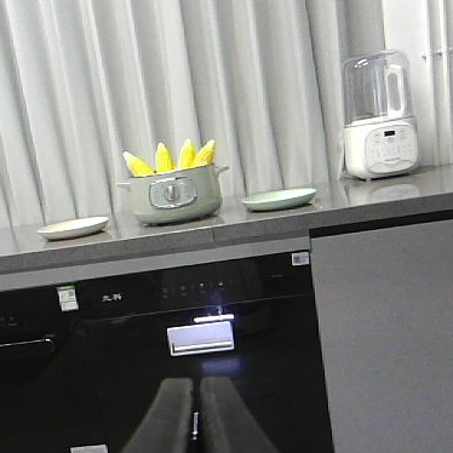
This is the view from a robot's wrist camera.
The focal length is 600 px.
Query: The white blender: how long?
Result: about 0.37 metres
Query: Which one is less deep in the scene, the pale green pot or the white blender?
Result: the pale green pot
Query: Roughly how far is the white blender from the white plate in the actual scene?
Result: about 0.96 metres
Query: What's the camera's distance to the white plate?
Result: about 1.68 metres
